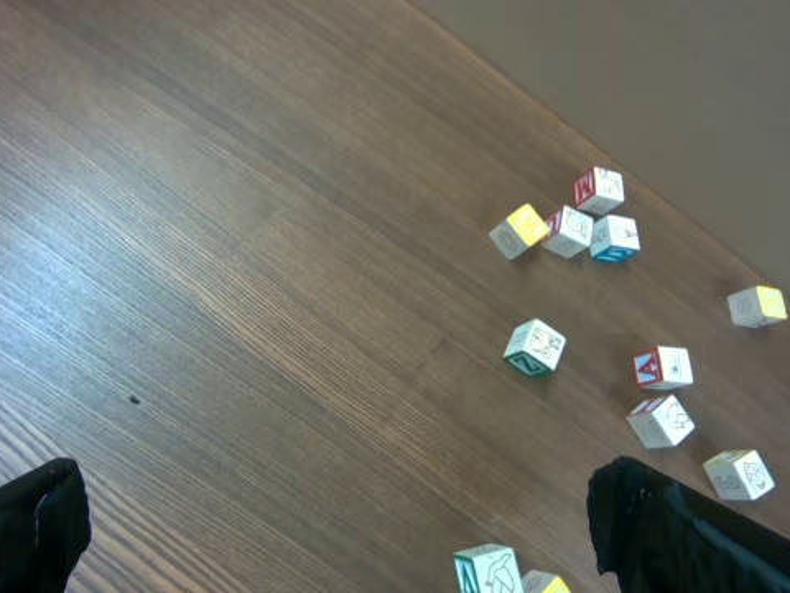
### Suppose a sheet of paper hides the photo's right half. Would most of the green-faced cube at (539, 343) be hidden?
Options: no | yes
yes

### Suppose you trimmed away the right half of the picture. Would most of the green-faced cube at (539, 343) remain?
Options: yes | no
no

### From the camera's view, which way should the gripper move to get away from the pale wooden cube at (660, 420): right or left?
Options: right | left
left

